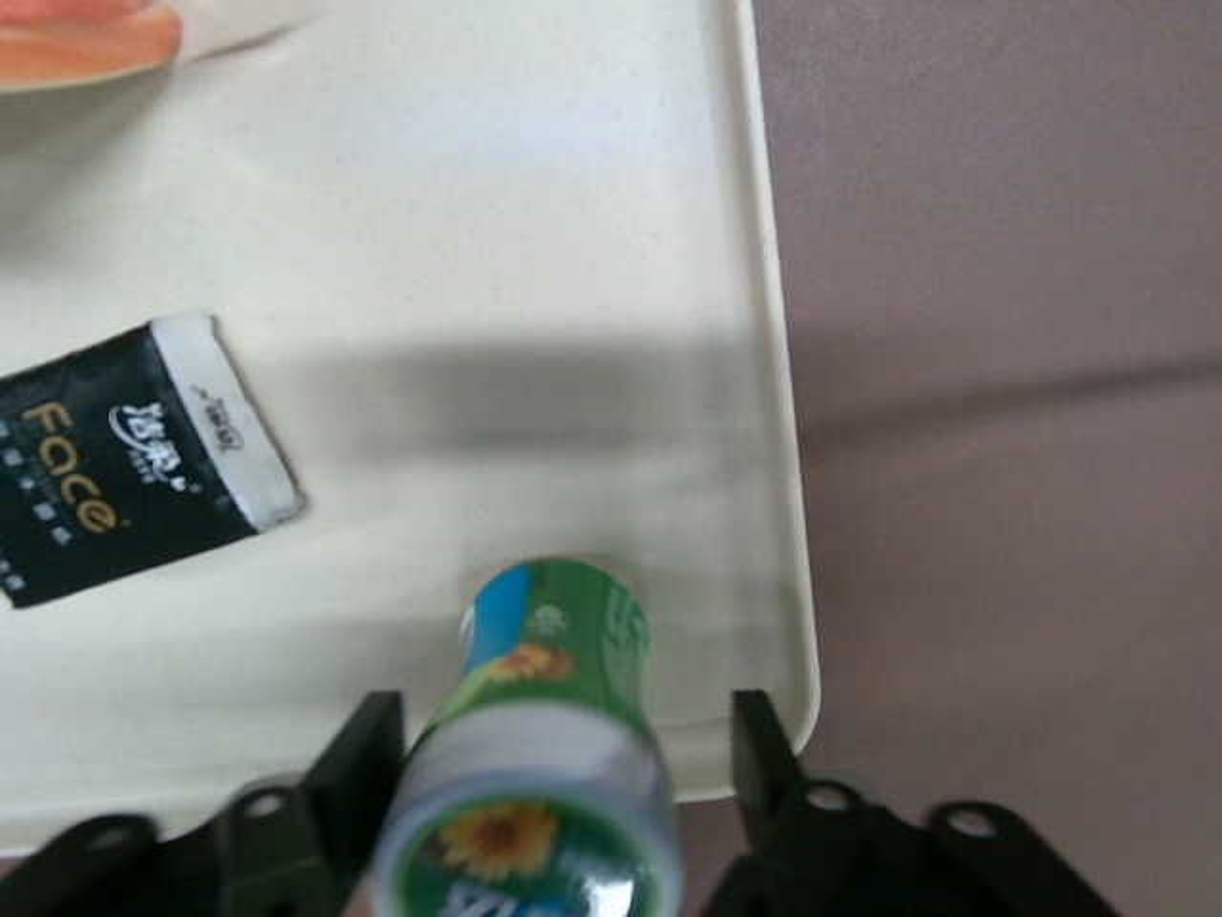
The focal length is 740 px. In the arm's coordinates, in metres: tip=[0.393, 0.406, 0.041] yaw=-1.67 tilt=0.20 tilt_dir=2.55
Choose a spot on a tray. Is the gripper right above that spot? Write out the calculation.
Tray: pixel (468, 228)
Spot straight below the gripper: (573, 712)
Error right in the image ≈ -0.029 m
Error up in the image ≈ 0.098 m
Image right, in the arm's axes = (cos(yaw), sin(yaw)) = (cos(-1.67), sin(-1.67)) = (-0.099, -0.995)
Image up, in the arm's axes = (-sin(yaw), cos(yaw)) = (0.995, -0.099)
Move = error right * image right + error up * image up = -0.029 * (-0.099, -0.995) + 0.098 * (0.995, -0.099) = (0.100, 0.019) m
Goal = tip + move = (0.393, 0.406) + (0.100, 0.019) = (0.493, 0.425) m
Length of the move = sqrt(0.100^2 + 0.019^2) = 0.102 m
Lined up (within 0.02 m)? 0.102 >= 0.02, so no
